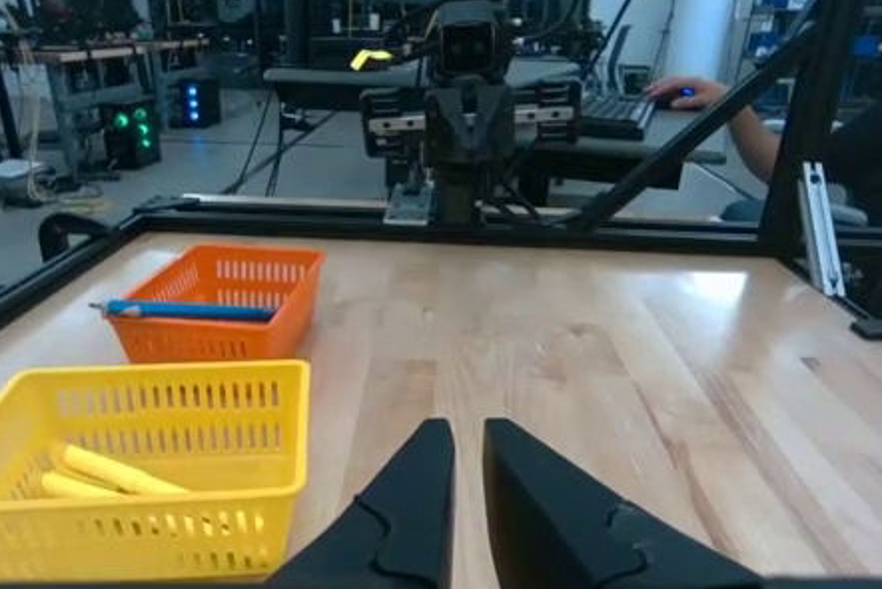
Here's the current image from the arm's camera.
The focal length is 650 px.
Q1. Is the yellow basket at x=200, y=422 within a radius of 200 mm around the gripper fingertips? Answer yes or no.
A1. no

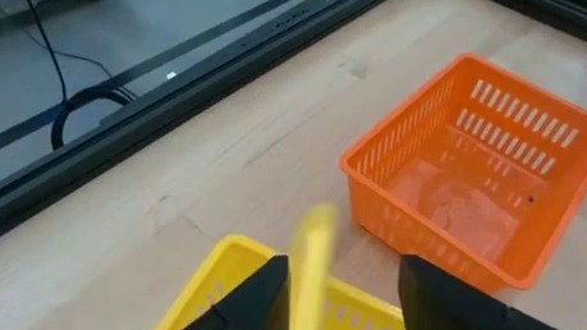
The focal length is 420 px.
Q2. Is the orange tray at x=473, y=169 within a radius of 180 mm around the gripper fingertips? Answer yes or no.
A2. no

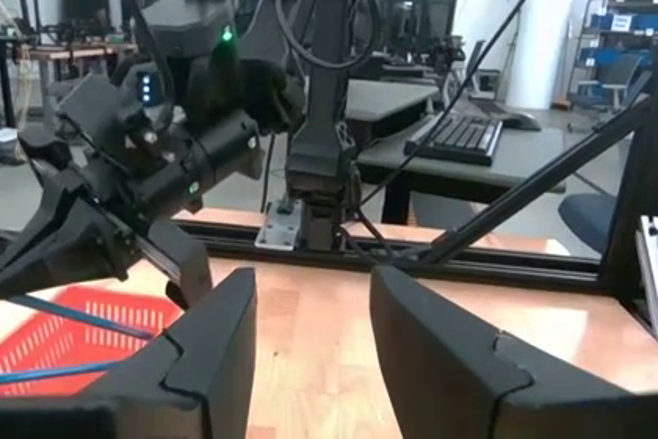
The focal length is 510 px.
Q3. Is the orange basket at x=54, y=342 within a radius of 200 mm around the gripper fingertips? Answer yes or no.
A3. no

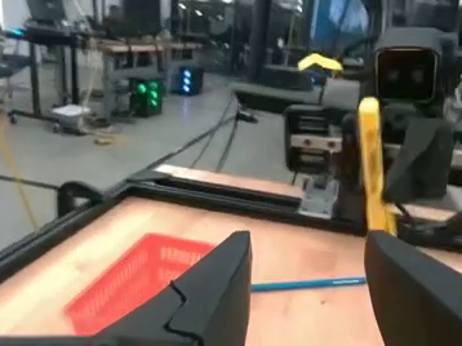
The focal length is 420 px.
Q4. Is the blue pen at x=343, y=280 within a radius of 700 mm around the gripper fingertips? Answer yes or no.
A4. yes

